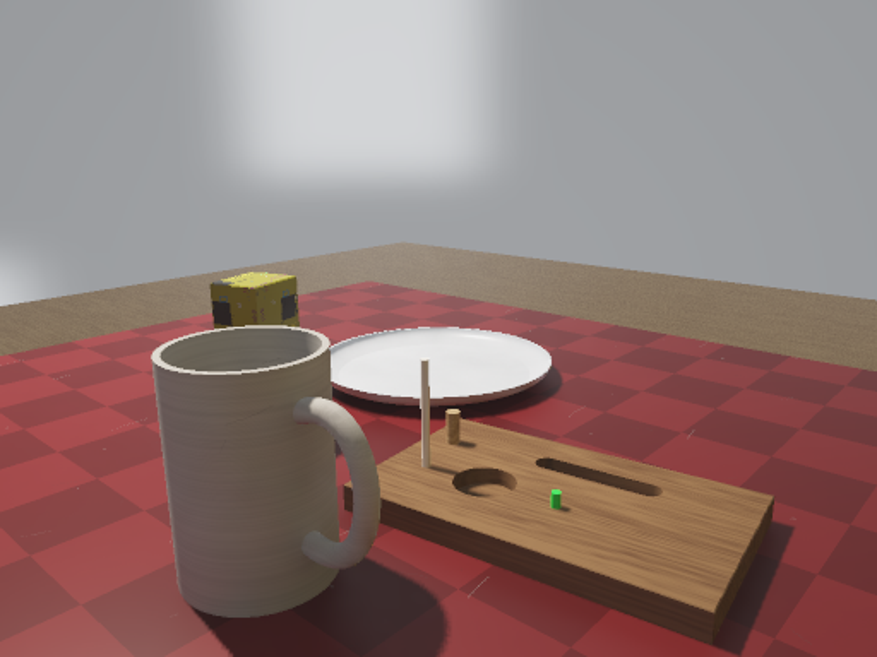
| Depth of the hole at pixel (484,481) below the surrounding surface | 0.9 cm |
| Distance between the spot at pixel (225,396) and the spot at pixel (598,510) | 17.7 cm |
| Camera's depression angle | 15 degrees |
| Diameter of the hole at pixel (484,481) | 3.2 cm |
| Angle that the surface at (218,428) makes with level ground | 90 degrees |
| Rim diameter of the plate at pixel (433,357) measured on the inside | 17.7 cm |
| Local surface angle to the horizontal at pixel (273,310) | 90 degrees |
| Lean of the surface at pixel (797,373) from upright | 90 degrees |
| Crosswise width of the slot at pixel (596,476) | 1.3 cm |
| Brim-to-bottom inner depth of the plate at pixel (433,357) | 1.1 cm |
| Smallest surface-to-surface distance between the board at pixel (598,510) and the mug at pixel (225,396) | 2.4 cm |
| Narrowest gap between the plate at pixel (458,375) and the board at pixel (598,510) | 3.4 cm |
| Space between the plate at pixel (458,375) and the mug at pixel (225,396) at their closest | 14.5 cm |
